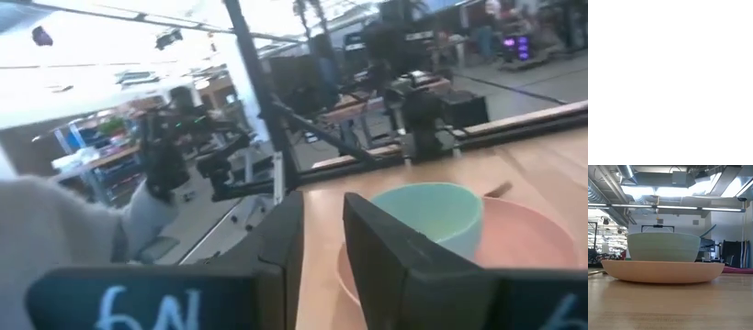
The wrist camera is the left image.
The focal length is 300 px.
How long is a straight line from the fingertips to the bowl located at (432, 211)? 33.1 cm
